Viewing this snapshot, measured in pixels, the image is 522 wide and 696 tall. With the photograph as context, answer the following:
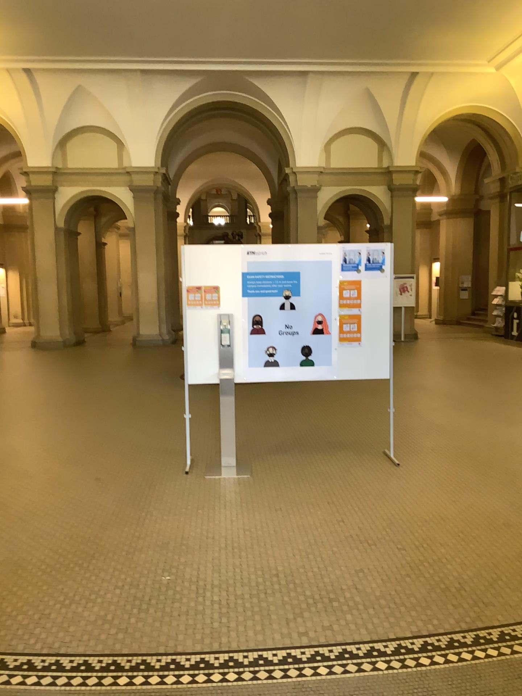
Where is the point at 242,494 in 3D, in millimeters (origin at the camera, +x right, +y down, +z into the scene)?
(-134, 1153, 4297)

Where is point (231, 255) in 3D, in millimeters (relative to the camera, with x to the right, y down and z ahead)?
(-247, -729, 4949)

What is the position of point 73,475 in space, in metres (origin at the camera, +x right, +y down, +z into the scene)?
(-1.50, 1.09, 4.62)

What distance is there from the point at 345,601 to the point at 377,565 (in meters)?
0.42

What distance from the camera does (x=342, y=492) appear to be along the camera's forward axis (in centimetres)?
429

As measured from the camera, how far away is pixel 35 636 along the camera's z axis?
2600 mm

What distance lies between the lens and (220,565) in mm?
3219

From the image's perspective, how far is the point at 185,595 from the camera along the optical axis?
2914mm

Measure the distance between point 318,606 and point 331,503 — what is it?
1.33 m

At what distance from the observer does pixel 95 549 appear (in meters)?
3.45

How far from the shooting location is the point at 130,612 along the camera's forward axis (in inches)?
109

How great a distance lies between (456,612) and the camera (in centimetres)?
274

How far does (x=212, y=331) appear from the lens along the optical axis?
4.96 meters

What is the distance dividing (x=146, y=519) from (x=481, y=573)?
6.87 feet

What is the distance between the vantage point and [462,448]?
4.98 meters

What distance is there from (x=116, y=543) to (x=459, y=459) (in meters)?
2.84
